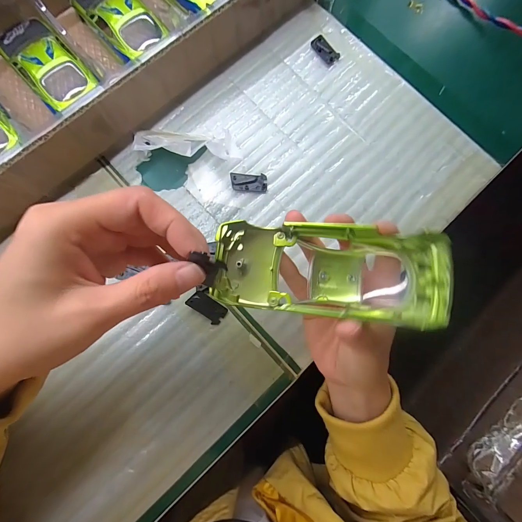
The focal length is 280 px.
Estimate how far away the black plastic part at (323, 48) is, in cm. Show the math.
Edge pixels: (313, 38), (335, 61)
Physical size: about 3.2 cm
Apparent size = sqrt((335 - 313)^2 + (61 - 38)^2) = 32 px
Depth = focal length * physical size / apparent size = 280 * 3.2 / 32 = 28.0 cm
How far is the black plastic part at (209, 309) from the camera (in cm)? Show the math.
Edge pixels: (192, 294), (223, 318)
Physical size: about 3.4 cm
Apparent size = sqrt((223 - 192)^2 + (318 - 294)^2) = 39 px
Depth = focal length * physical size / apparent size = 280 * 3.4 / 39 = 24.4 cm
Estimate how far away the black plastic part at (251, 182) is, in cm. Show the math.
Edge pixels: (231, 183), (267, 183)
Physical size: about 3.4 cm
Apparent size = 267 - 231 = 36 px
Depth = focal length * physical size / apparent size = 280 * 3.4 / 36 = 26.4 cm
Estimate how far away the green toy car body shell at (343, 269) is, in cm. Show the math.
Edge pixels: (214, 260), (453, 283)
Physical size: about 14.8 cm
Apparent size = sqrt((453 - 214)^2 + (283 - 260)^2) = 240 px
Depth = focal length * physical size / apparent size = 280 * 14.8 / 240 = 17.3 cm
